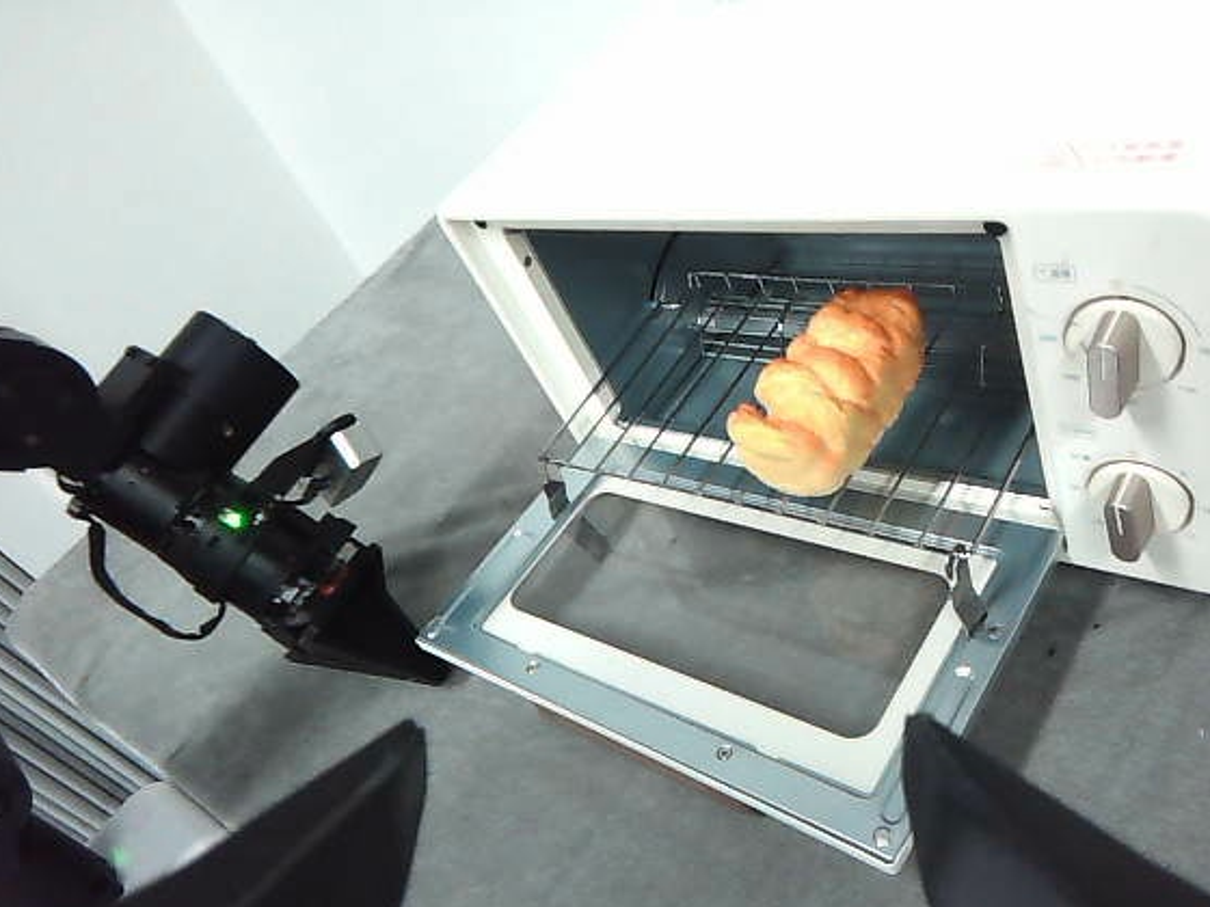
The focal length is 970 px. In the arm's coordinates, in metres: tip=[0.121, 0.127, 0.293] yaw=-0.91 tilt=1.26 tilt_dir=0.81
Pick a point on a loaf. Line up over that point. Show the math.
Loaf: pixel (835, 389)
Where the gripper would land: below the image
Offset right in the image ~ 0.015 m
Offset up in the image ~ 0.272 m
Image right, in the arm's axes = (cos(yaw), sin(yaw)) = (cos(-0.91), sin(-0.91)) = (0.614, -0.790)
Image up, in the arm's axes = (-sin(yaw), cos(yaw)) = (0.790, 0.614)
Move = offset right * image right + offset up * image up = 0.015 * (0.614, -0.790) + 0.272 * (0.790, 0.614) = (0.224, 0.155) m
Target = tip + move = (0.121, 0.127) + (0.224, 0.155) = (0.345, 0.282) m
Distance to move = sqrt(0.224**2 + 0.155**2) = 0.272 m
Lined up before moving (within 0.02 m)? 0.272 >= 0.02, so no
